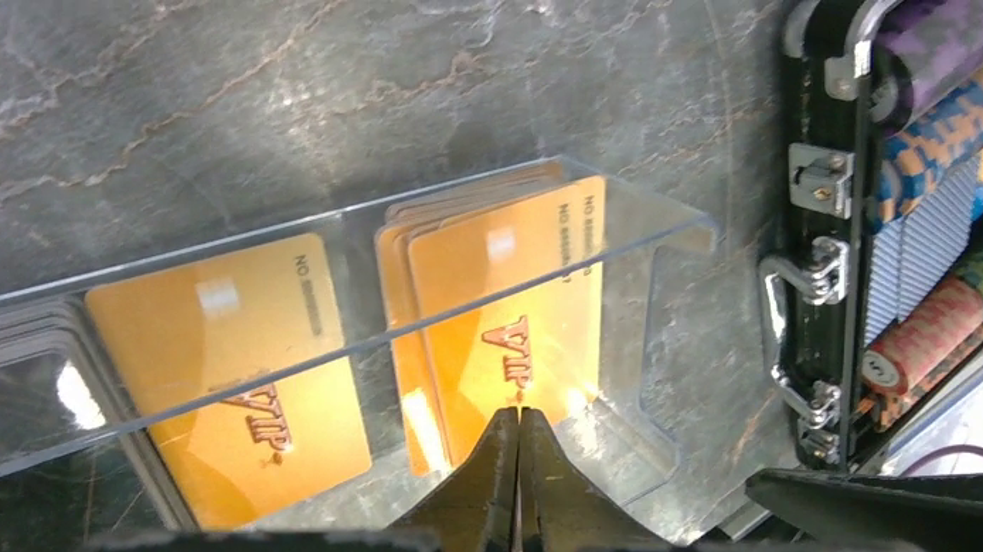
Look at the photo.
From the jaws, the orange-gold credit card @ (223, 319) is off to the left as seen in the photo.
If the gold card @ (514, 350) were picked up and set down at the orange-gold credit card @ (223, 319), it would have traveled across the image to the left.
